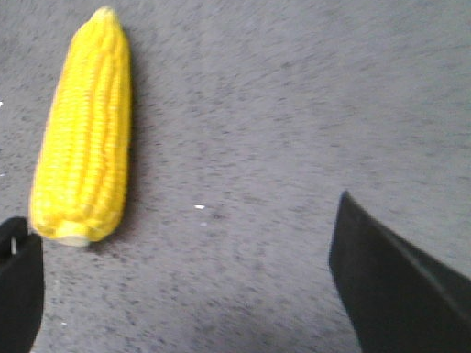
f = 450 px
[INFO] fingertip distance (the corn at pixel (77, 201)): 12.4 cm.
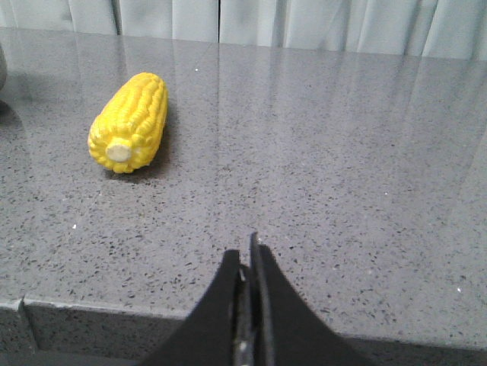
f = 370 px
[INFO] fingertip distance (the corn): 18.2 cm.
